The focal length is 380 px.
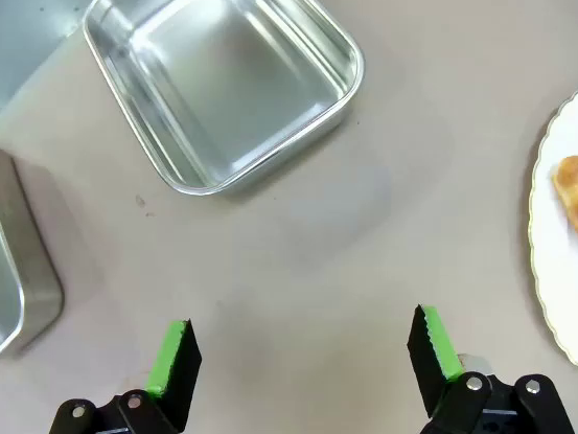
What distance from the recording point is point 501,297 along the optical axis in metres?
0.215

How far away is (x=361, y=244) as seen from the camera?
23.1cm

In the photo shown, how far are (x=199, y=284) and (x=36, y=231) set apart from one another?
0.495ft

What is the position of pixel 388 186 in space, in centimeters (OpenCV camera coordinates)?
(6.2, -1.9, 23.2)

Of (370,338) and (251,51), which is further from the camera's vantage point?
(251,51)

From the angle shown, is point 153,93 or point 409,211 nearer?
point 409,211

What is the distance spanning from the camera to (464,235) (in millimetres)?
222

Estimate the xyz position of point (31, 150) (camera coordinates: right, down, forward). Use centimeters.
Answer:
(-22.4, -6.0, 27.5)

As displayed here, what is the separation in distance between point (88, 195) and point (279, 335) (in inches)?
6.93

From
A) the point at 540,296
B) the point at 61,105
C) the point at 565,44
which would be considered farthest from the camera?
the point at 61,105

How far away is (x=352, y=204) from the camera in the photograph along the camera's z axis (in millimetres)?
234

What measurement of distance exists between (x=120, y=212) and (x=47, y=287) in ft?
0.267

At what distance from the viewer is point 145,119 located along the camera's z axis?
0.216 meters

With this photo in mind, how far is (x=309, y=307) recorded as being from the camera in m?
0.232

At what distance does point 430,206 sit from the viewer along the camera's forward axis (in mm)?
227

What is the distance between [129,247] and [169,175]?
0.088 m

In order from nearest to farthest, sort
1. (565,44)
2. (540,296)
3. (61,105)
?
(540,296)
(565,44)
(61,105)

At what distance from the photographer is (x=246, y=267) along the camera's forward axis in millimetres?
240

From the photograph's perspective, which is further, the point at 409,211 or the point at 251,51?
the point at 251,51

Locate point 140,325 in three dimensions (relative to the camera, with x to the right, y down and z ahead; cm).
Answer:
(-10.4, 7.7, 24.7)

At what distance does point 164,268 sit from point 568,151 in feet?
0.940

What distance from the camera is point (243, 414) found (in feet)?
0.758

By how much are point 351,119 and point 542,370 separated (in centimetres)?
21.8
